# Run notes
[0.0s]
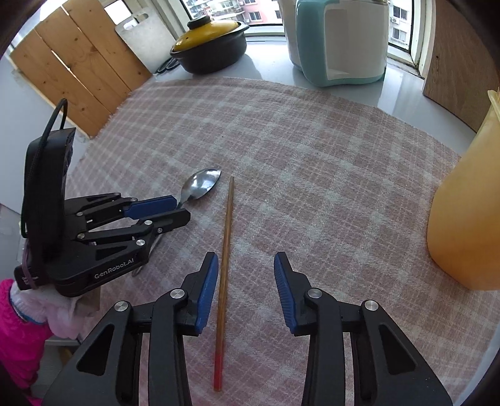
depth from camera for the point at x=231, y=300 15.4 cm from the camera.
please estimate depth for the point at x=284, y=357 The camera is 12.3 cm from the point at x=284, y=357.
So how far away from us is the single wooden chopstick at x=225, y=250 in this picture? I'd say 17.2 cm.
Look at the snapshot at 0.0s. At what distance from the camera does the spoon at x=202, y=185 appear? It's roughly 20.0 cm from the lens.
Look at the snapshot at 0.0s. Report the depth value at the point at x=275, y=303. Somewhere near 14.4 cm.
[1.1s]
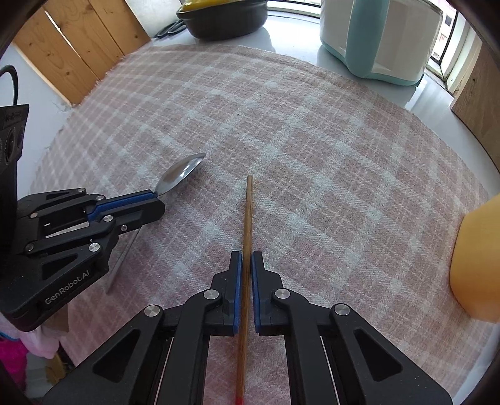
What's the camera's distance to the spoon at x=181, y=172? The depth is 14.0 cm.
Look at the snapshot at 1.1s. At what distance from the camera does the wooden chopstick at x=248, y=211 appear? Roughly 13.6 cm.
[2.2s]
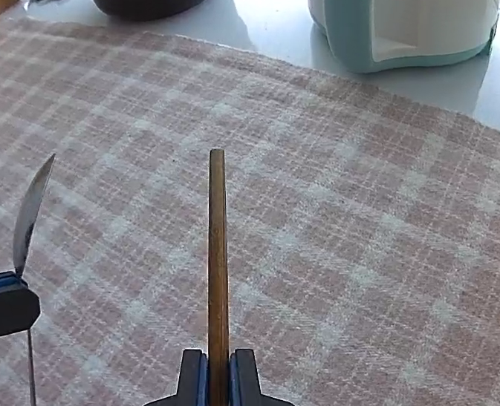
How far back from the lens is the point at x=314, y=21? About 39.5 cm.
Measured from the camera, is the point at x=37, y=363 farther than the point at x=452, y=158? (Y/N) N
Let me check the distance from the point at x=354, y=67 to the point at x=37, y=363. Best guess: 28.4 cm.
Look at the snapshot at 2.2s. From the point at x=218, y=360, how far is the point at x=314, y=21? About 35.5 cm, straight-line.
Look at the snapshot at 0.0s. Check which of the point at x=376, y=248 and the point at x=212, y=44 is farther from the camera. The point at x=212, y=44 is more distant.
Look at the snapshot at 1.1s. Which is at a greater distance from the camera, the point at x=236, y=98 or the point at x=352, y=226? The point at x=236, y=98 sits farther back.
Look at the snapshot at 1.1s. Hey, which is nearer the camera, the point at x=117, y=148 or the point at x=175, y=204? The point at x=175, y=204 is nearer the lens.
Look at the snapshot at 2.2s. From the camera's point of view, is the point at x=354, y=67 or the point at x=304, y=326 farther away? I'd go with the point at x=354, y=67.
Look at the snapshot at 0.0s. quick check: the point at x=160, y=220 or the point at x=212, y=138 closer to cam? That would be the point at x=160, y=220.
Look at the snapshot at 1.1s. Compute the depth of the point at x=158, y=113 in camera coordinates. 19.0 cm from the camera.
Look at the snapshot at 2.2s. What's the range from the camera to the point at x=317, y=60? 35.7 cm, roughly.
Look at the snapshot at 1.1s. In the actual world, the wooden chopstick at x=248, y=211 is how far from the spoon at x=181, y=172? Looks like 5.9 cm.
